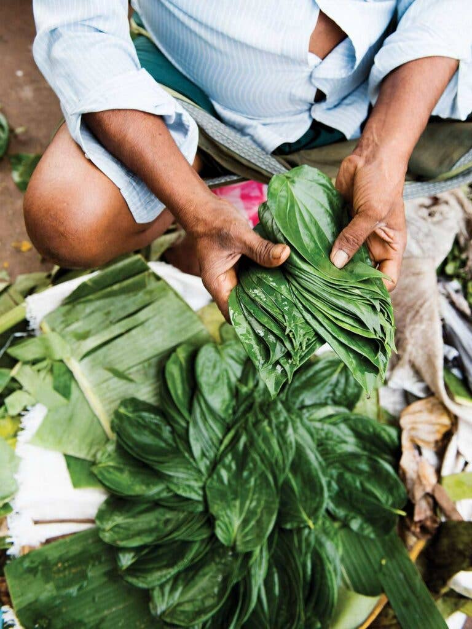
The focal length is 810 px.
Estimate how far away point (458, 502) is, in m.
0.96
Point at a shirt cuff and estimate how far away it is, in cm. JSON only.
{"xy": [140, 101], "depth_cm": 81.9}
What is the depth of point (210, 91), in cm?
94.0
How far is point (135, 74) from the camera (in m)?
0.82
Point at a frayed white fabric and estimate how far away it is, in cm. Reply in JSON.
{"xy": [48, 466], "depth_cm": 95.3}
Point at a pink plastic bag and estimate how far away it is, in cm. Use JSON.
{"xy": [244, 198], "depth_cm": 112.4}
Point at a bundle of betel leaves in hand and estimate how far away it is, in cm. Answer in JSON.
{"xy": [310, 289], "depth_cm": 75.8}
